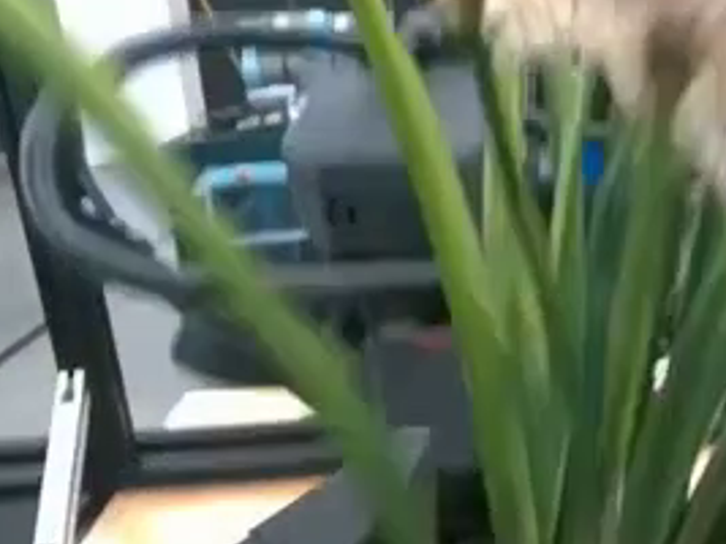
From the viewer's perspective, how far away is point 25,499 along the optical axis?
0.760 meters

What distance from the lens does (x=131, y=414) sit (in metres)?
0.825

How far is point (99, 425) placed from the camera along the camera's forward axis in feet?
2.408

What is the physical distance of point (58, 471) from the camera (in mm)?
689

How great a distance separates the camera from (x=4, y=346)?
379.2cm

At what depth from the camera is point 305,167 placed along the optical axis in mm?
222
